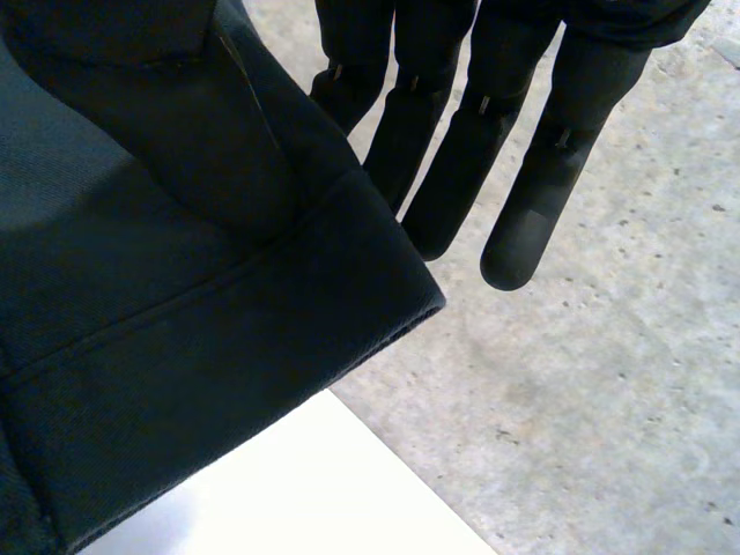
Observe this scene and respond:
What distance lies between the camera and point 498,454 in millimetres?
527

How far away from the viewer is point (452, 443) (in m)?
0.533

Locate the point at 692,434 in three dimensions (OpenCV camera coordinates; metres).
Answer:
(0.356, 0.175, 0.492)

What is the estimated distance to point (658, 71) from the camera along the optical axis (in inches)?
19.00

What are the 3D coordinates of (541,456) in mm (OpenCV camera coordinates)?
(202, 209, 520)

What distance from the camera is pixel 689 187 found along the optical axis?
481 millimetres

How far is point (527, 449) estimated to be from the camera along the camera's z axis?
52.2 centimetres

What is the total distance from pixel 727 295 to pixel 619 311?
11.0 cm

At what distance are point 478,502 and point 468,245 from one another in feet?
0.989

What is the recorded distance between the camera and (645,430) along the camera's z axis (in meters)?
0.500

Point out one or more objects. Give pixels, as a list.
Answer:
- cloth (175,348)

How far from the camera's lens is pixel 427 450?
1.757ft

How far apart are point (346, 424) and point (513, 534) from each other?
0.242 metres

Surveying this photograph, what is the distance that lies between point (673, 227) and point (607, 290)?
95 millimetres

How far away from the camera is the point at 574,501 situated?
0.516 m
